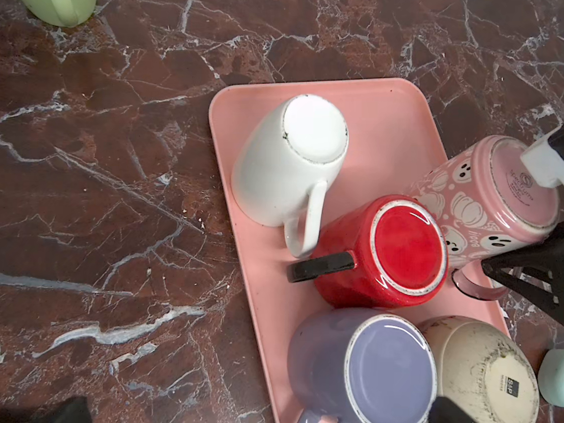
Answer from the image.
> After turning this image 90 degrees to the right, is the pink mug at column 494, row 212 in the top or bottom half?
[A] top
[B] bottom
B
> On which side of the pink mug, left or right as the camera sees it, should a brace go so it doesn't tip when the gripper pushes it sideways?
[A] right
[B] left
A
